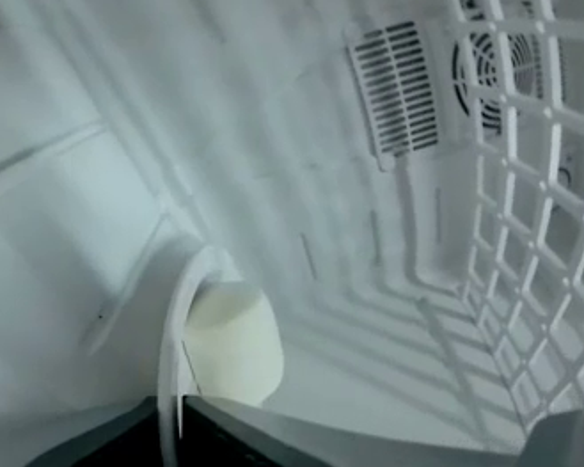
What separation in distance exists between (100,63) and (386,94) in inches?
7.48

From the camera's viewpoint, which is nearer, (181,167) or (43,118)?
(43,118)

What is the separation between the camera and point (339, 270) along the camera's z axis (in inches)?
10.30

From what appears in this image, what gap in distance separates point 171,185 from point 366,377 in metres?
0.216

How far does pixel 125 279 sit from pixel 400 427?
21.1 cm

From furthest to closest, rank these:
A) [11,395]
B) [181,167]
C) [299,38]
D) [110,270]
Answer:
[181,167] > [299,38] > [110,270] > [11,395]

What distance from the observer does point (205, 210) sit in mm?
207

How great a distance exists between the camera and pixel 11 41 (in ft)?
0.209

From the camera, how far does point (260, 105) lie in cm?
17.8

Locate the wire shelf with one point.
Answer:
[538, 169]

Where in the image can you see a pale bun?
[231,341]

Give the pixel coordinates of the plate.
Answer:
(173, 331)

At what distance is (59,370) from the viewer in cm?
5.5

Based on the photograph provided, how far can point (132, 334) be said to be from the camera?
0.309ft

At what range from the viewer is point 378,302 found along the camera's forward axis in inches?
10.72

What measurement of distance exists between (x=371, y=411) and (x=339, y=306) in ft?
0.352

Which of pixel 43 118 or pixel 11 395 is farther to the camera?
pixel 43 118

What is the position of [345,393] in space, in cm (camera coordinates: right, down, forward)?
(5.0, 12.5, 20.6)

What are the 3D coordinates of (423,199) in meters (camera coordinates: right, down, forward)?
(0.110, -0.029, 0.235)

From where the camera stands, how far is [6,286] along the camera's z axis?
4.6cm
